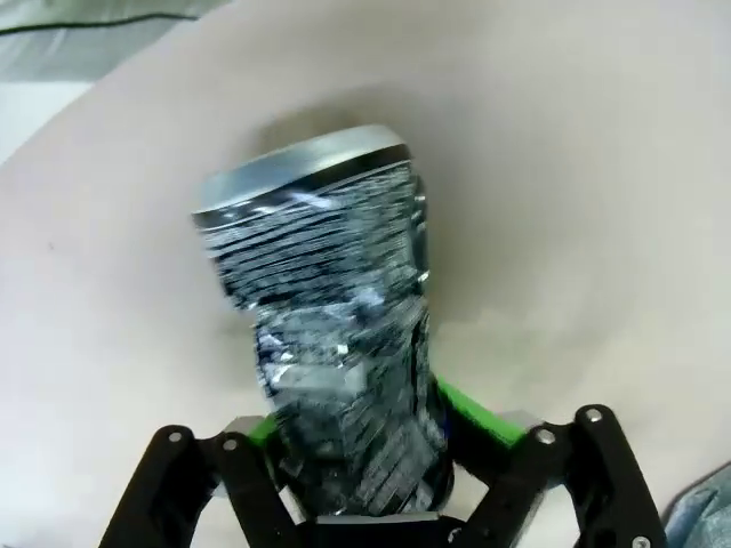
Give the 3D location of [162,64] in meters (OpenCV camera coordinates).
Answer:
(-0.065, -0.070, 0.109)

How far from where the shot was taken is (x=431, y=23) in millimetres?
104

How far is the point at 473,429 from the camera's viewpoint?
116mm

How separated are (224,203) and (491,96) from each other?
3.28 inches

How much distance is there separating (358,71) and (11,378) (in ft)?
0.76

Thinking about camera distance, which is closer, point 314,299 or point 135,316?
point 314,299

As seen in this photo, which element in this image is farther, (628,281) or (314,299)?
(628,281)

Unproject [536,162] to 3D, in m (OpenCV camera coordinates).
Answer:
(0.053, -0.037, 0.120)

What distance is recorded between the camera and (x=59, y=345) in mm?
154

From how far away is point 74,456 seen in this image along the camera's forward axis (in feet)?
0.61

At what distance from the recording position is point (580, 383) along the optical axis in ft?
0.50

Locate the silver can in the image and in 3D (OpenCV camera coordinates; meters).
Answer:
[332,344], at (-0.007, 0.014, 0.092)

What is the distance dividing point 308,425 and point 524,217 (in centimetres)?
9.1

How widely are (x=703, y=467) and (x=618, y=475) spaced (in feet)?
0.64

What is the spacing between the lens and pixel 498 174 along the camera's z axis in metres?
0.12

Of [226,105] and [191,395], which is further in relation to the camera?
[191,395]

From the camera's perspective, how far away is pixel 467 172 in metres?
0.12

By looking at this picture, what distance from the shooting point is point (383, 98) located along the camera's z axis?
0.374 feet
